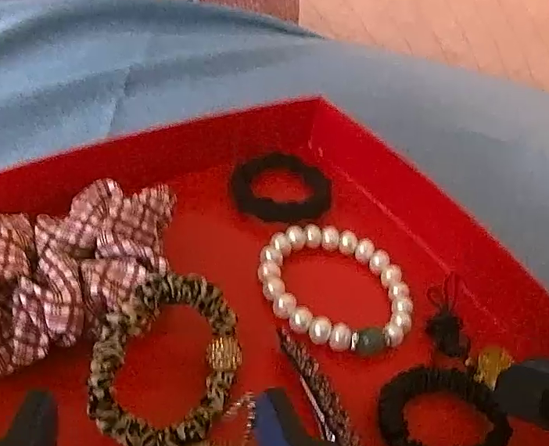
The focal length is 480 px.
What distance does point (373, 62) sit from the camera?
44.9 centimetres

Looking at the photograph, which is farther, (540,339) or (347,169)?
(347,169)

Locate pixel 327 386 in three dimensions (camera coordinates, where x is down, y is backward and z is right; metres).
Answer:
(0.058, -0.168, 0.021)

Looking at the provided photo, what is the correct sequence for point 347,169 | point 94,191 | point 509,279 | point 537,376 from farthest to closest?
point 347,169 → point 509,279 → point 94,191 → point 537,376

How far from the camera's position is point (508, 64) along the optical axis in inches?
21.57

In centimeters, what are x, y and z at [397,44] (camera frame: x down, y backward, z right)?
(-20.6, -52.2, 15.1)

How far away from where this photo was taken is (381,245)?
24.4 centimetres

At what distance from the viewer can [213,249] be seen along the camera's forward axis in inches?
8.47

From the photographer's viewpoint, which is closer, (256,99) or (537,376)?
(537,376)

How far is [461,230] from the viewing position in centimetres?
22.9

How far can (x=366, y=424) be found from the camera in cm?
16.7

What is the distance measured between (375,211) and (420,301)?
0.204 feet

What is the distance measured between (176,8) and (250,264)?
31.0 cm

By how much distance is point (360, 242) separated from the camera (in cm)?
22.9

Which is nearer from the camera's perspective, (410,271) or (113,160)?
(113,160)

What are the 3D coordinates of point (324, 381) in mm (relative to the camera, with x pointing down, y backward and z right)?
(57, -171, 20)

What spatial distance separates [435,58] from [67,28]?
1.340 ft

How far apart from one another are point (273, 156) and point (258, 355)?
12.4 cm

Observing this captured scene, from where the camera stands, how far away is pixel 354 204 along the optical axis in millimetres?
264

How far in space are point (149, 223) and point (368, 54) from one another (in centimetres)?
36.8

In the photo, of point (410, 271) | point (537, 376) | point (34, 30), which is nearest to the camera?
point (537, 376)

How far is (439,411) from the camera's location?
17.8 centimetres

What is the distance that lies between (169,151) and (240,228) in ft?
0.17
